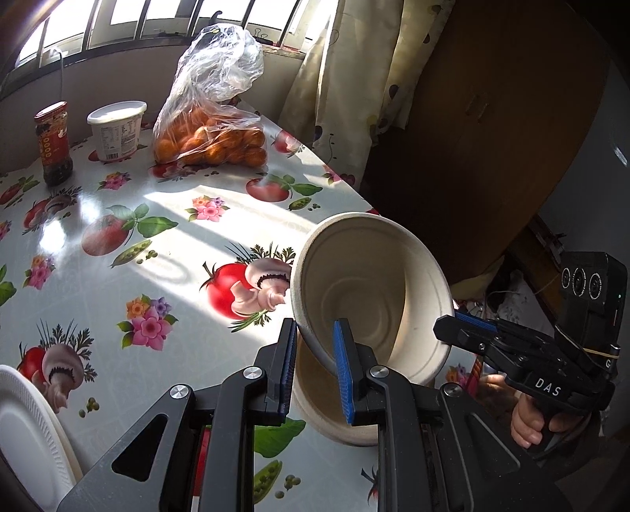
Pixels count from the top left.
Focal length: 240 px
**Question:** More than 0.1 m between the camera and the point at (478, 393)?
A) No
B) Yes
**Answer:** B

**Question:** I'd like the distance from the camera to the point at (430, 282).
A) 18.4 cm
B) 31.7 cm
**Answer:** A

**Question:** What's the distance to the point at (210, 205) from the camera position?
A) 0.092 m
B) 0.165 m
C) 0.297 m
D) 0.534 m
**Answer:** C

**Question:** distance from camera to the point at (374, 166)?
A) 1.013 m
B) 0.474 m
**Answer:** A

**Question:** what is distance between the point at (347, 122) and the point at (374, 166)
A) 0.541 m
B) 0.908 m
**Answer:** A

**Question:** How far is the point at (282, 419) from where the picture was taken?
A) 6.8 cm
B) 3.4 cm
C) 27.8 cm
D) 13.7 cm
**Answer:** A

